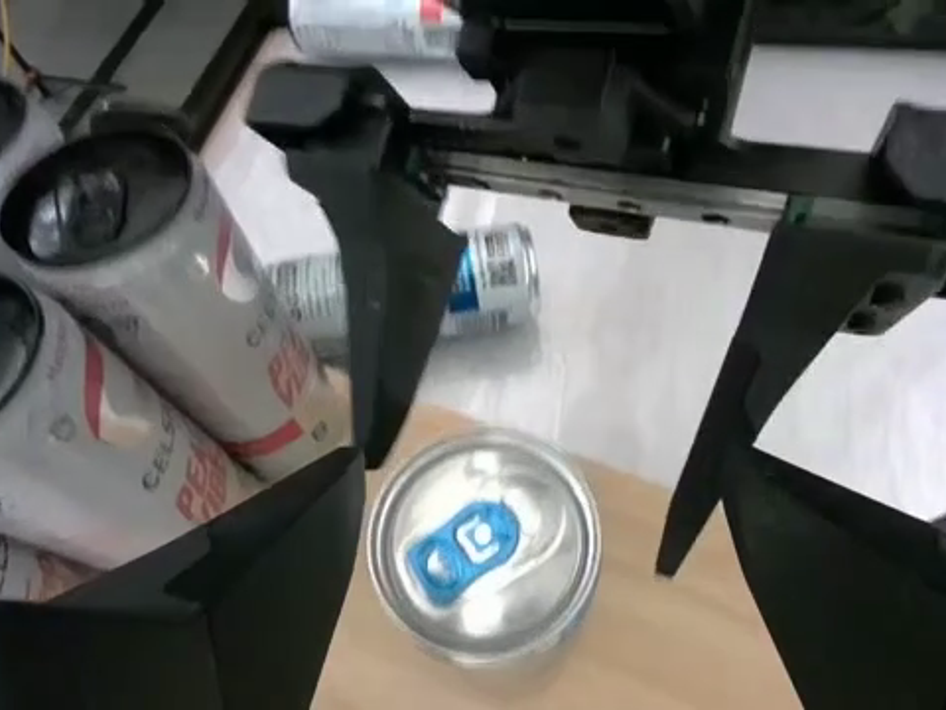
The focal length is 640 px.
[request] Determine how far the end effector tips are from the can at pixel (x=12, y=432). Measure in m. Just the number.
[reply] 0.124
